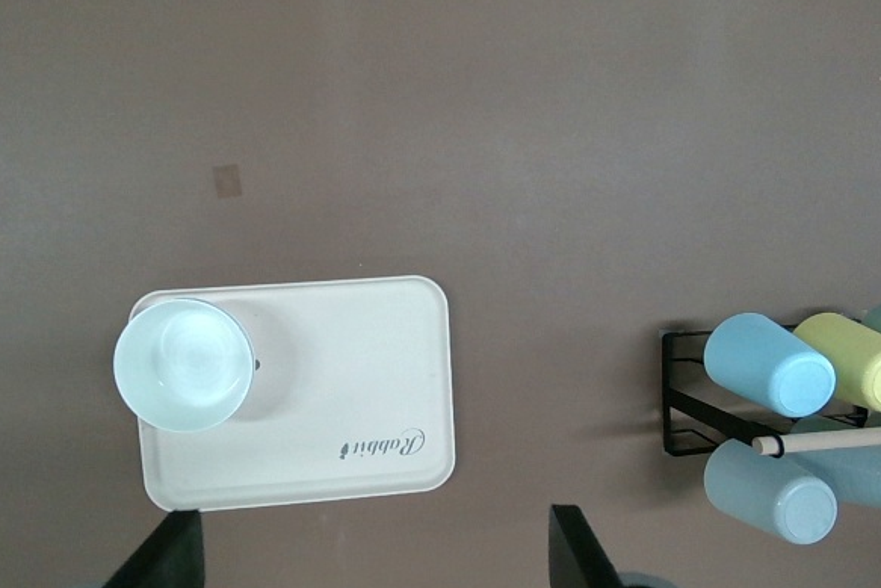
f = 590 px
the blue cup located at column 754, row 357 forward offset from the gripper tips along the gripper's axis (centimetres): 32.7
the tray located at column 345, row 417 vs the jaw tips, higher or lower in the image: higher
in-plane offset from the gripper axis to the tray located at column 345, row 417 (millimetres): left 62, down 97
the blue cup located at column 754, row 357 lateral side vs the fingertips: right
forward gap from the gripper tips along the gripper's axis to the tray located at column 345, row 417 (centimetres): 42.0
